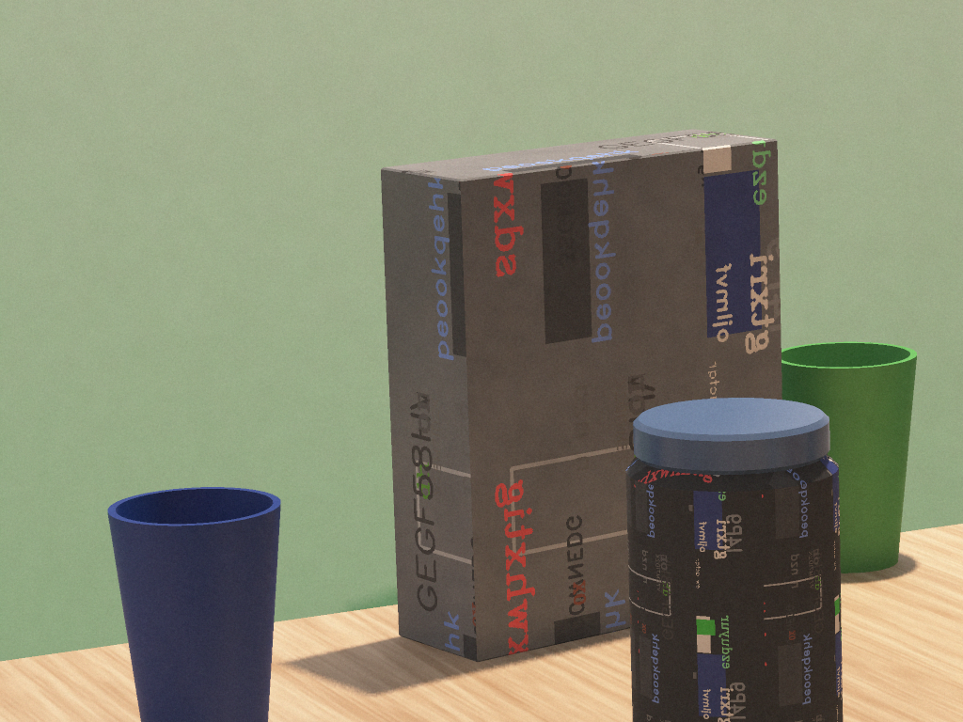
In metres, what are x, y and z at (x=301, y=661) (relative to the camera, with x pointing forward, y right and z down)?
(1.511, -0.075, 0.126)

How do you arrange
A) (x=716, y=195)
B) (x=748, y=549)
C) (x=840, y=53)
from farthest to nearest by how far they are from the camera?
1. (x=840, y=53)
2. (x=716, y=195)
3. (x=748, y=549)

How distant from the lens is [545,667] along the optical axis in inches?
58.64

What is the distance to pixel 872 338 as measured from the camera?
416.0 cm

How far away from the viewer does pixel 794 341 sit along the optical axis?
4161 mm

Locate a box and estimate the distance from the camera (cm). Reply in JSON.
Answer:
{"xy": [559, 363], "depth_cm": 150.4}

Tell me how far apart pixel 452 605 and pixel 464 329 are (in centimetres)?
12.0

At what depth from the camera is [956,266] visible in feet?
13.596

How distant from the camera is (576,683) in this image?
1463 millimetres

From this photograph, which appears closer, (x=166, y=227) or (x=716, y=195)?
(x=716, y=195)

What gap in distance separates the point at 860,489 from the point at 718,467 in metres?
0.319

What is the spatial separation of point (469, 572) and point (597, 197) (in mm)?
165

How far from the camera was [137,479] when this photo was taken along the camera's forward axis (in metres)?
4.195

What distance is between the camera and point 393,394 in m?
1.524

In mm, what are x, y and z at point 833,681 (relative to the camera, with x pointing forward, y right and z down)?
(1342, 131, 119)

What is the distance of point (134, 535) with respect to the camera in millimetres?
1343

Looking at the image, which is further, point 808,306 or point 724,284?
point 808,306

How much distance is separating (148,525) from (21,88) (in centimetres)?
282.7
